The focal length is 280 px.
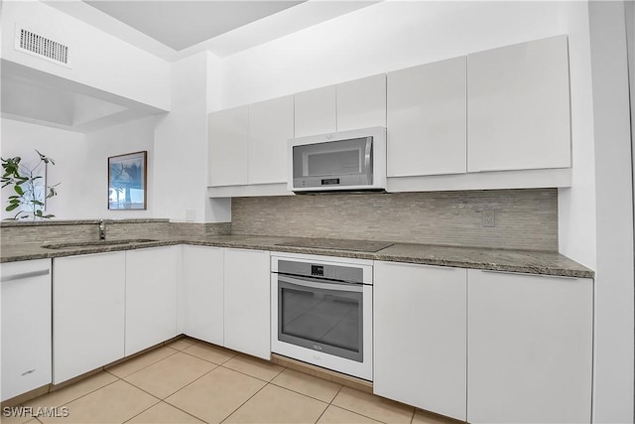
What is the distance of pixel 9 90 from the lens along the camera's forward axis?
3512 mm

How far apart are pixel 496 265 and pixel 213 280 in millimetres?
1952

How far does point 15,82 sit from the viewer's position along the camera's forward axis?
3.34 metres

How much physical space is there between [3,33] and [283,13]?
1938mm

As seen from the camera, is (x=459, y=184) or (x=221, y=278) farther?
(x=221, y=278)

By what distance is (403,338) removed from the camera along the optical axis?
158 cm

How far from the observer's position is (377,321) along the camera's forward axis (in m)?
1.65

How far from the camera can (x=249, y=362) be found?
2.13 metres

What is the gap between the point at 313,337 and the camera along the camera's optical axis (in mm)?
1892

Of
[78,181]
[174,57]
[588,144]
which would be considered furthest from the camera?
[78,181]

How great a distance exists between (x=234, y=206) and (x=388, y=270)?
1.97m

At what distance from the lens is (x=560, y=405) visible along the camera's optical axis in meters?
1.26

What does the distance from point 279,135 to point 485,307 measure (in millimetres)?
1856

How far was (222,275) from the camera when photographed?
7.33 ft

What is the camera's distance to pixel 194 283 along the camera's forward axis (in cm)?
238

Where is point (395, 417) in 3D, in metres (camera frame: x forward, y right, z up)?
(1.56, 0.43, -1.13)

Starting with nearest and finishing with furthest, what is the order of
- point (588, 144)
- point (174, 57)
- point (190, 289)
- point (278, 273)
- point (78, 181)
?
point (588, 144) < point (278, 273) < point (190, 289) < point (174, 57) < point (78, 181)

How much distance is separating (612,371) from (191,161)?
323cm

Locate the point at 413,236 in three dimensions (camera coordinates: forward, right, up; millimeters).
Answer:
(2145, 724, -188)

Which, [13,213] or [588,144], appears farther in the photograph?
[13,213]

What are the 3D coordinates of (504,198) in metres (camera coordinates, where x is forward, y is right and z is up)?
(1.88, 1.24, 0.09)

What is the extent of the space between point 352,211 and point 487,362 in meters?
1.37

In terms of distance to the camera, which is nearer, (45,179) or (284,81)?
(284,81)
